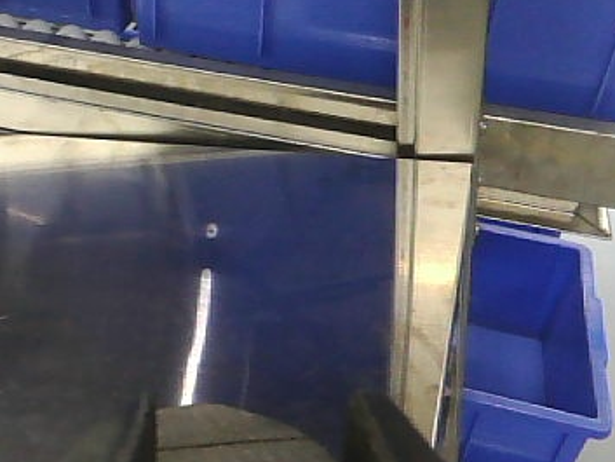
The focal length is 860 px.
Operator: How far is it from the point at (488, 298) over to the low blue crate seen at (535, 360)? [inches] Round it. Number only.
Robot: 4
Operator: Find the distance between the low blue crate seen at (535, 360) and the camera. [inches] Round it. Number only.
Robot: 45
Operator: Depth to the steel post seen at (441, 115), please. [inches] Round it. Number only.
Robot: 26
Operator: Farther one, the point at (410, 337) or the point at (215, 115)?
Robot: point at (215, 115)
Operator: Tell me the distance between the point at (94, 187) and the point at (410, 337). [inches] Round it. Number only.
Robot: 11
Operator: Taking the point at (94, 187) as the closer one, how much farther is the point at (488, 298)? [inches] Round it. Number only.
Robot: 21
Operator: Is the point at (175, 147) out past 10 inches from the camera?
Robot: yes
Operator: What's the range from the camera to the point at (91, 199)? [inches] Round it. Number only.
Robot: 25
